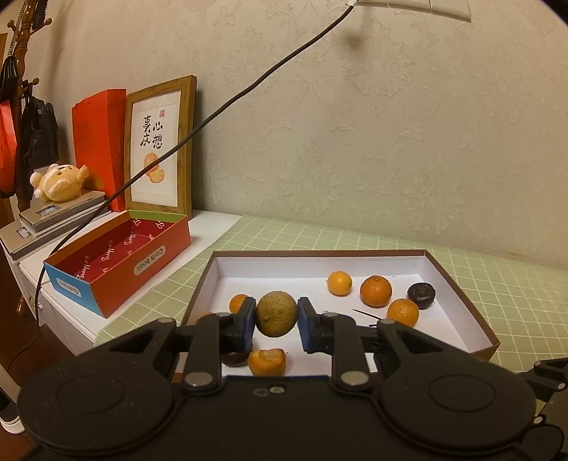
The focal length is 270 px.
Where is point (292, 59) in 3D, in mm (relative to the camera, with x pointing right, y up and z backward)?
(27, 370, -449)

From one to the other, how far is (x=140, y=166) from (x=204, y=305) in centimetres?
50.5

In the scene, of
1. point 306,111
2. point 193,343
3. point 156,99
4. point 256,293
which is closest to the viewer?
point 193,343

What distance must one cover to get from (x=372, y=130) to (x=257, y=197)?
0.988ft

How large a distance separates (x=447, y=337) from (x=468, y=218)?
31.1 centimetres

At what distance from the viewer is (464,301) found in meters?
0.265

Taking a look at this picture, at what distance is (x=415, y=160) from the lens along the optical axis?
45.2 cm

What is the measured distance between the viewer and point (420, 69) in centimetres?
36.9

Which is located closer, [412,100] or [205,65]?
[412,100]

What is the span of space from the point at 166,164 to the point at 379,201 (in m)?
0.497

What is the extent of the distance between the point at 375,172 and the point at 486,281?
303 millimetres

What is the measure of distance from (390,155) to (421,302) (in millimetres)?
297

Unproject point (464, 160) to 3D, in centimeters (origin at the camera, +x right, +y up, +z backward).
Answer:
(36.5, 15.7, -40.9)

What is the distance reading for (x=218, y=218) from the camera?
61.1cm

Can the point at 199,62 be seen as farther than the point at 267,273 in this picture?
Yes

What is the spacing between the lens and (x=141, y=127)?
590 millimetres

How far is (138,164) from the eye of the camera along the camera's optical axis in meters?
0.626

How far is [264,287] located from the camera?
371 mm

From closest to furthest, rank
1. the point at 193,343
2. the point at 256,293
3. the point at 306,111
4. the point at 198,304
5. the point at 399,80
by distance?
the point at 193,343 < the point at 198,304 < the point at 256,293 < the point at 399,80 < the point at 306,111

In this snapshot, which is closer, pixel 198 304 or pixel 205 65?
pixel 198 304

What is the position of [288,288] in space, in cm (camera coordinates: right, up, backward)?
(1.2, -6.7, -37.0)

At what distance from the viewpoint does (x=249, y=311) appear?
129 mm

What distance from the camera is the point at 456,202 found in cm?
45.0
